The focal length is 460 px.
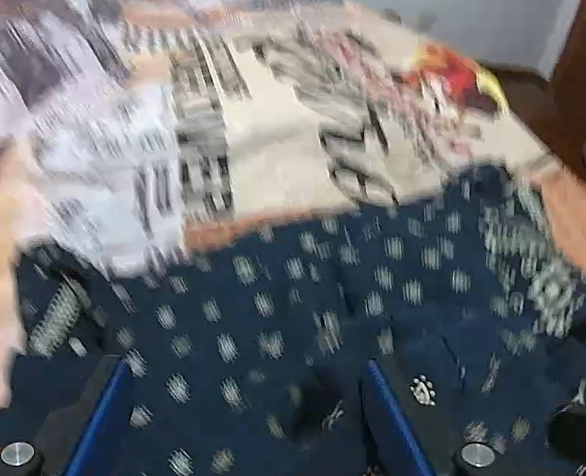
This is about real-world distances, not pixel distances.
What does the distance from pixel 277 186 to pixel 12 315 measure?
23.6 centimetres

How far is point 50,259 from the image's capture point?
0.29m

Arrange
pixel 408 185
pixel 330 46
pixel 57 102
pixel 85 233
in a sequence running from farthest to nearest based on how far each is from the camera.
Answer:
1. pixel 330 46
2. pixel 57 102
3. pixel 408 185
4. pixel 85 233

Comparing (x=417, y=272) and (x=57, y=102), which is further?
(x=57, y=102)

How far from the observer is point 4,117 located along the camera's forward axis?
426mm

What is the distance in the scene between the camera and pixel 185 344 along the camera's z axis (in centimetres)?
24.8

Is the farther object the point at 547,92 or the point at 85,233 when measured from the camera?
the point at 547,92

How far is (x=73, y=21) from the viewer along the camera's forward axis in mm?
511

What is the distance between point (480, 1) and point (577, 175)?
2.783 ft

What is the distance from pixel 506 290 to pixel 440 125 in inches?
9.95

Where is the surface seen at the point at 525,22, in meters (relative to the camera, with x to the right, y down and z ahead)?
(1.153, -1.041, 1.839)

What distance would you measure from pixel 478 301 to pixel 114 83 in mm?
456

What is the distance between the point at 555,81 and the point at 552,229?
2.16 metres

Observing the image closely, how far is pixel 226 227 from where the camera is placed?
354mm

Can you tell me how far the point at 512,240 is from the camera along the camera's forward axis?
0.30 m

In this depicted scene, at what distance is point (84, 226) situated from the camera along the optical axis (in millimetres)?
352

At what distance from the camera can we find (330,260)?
0.945 ft

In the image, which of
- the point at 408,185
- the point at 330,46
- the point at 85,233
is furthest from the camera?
the point at 330,46

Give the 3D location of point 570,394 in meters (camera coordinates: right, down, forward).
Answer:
(0.178, 0.096, 0.238)

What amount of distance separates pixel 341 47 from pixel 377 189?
0.24m

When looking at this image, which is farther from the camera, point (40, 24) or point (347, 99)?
point (40, 24)

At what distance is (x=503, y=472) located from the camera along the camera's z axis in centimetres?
7.0

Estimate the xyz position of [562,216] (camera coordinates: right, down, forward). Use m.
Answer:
(0.249, -0.021, 0.368)
